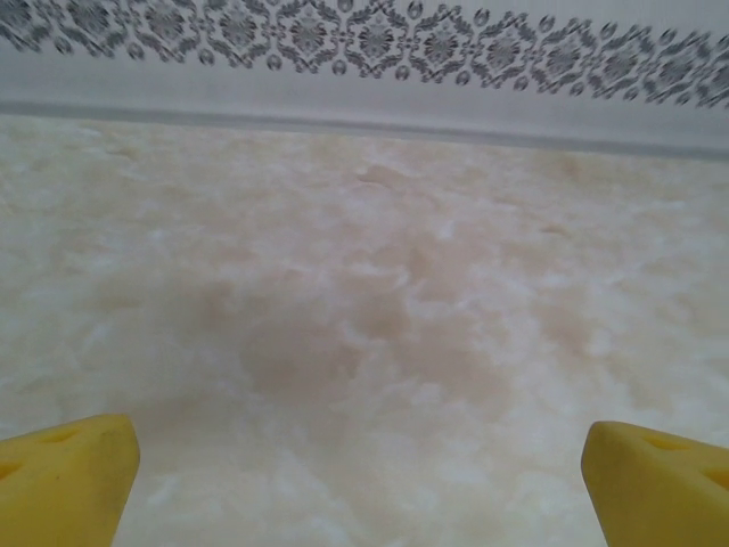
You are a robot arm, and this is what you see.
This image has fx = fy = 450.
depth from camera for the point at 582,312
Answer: About 327 millimeters
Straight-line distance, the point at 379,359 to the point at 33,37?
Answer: About 397 millimeters
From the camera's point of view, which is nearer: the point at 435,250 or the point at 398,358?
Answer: The point at 398,358
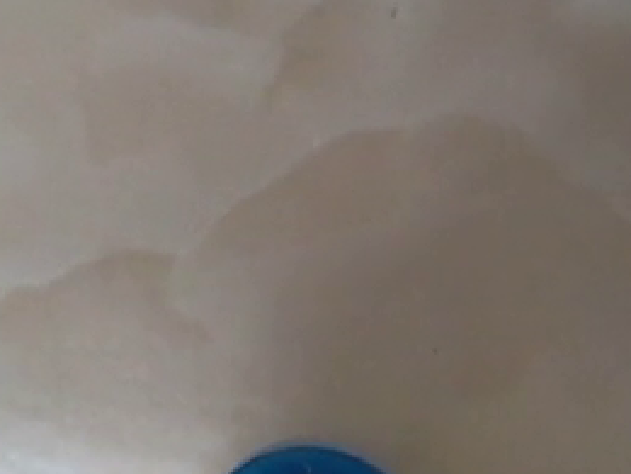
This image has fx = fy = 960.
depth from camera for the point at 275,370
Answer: About 90 millimeters
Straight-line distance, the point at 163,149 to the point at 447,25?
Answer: About 28 millimeters
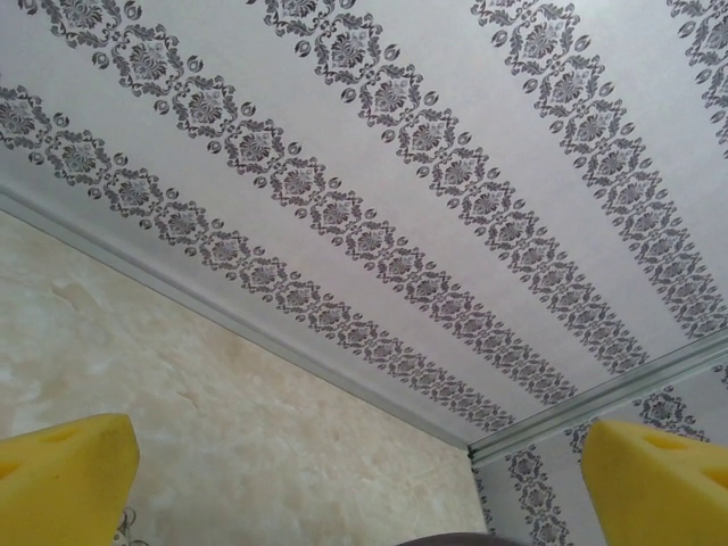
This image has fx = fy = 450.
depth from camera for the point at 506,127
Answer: About 473 millimeters
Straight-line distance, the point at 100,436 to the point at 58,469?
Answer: About 11 millimeters
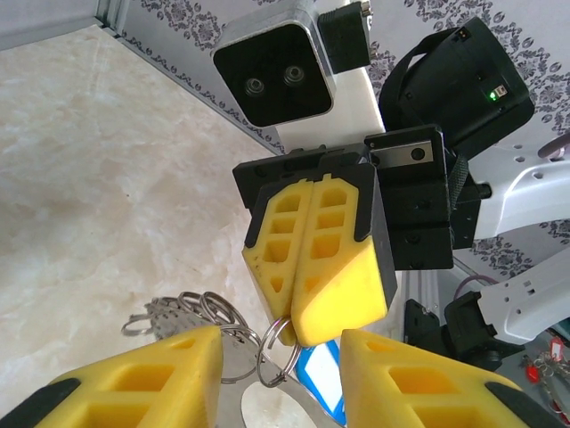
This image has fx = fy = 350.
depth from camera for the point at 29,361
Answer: About 293 millimeters
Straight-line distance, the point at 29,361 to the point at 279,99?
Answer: About 307 millimeters
